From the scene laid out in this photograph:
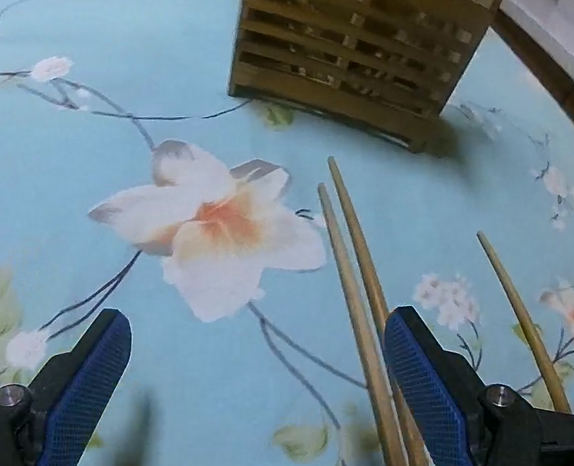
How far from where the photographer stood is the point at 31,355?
0.14 meters

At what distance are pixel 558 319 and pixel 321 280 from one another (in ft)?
0.54

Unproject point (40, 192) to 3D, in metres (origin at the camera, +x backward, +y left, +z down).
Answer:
(-0.183, 0.124, -0.019)

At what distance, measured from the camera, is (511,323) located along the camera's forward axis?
0.21 m

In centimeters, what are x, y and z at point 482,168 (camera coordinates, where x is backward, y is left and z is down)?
(-29.3, -15.2, -4.7)

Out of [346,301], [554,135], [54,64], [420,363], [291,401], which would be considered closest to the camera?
[420,363]

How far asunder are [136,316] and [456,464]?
0.444 ft

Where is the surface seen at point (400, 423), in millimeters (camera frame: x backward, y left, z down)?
(-163, -50, 83)

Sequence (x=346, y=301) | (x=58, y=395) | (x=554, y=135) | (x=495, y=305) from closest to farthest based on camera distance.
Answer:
(x=58, y=395), (x=346, y=301), (x=495, y=305), (x=554, y=135)

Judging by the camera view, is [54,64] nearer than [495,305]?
No

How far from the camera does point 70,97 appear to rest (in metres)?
0.23

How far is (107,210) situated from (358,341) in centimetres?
13.4

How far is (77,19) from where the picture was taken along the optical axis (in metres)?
0.28

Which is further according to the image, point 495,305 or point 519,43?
point 519,43

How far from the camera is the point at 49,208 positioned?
0.18 meters

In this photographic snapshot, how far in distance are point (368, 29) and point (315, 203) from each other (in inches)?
4.25

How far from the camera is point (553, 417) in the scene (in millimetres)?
71

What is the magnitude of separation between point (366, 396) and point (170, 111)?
0.639 feet

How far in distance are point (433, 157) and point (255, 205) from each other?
0.14 metres

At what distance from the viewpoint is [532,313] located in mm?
220

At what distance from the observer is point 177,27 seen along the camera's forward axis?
1.003ft

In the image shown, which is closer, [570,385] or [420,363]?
[420,363]

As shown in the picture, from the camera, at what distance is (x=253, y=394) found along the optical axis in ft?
0.52
